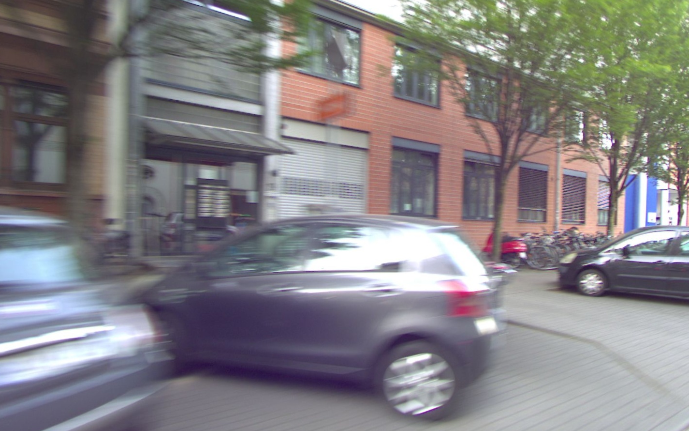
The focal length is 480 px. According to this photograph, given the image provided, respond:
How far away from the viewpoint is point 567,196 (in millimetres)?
22398

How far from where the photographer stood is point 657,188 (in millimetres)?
29502

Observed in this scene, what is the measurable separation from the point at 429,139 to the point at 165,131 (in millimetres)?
9245

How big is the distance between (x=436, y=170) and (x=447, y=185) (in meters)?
0.68

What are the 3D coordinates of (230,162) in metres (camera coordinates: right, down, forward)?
(-3.37, -1.50, 14.39)

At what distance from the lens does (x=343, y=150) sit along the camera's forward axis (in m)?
14.6

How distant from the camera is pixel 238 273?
4254 millimetres

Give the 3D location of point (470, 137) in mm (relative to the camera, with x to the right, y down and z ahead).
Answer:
(4729, -2796, 17835)

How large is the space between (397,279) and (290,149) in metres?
10.2

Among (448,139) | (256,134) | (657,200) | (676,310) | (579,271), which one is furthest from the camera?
(657,200)

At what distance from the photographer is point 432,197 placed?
56.4ft

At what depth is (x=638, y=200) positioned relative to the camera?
28.7m

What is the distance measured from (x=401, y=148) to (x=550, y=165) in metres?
8.99

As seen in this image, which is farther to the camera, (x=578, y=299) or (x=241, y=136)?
(x=241, y=136)

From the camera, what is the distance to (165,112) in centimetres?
1163

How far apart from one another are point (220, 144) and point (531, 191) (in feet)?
48.3

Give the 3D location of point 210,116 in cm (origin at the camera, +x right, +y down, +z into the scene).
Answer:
(-337, -238, 1231)

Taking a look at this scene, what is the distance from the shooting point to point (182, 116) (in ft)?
38.9

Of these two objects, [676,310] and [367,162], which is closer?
[676,310]

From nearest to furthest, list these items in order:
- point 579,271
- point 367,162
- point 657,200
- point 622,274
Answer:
point 622,274 → point 579,271 → point 367,162 → point 657,200

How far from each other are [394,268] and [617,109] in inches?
447

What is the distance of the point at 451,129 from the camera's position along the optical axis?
17.2 meters

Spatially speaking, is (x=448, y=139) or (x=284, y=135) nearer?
(x=284, y=135)
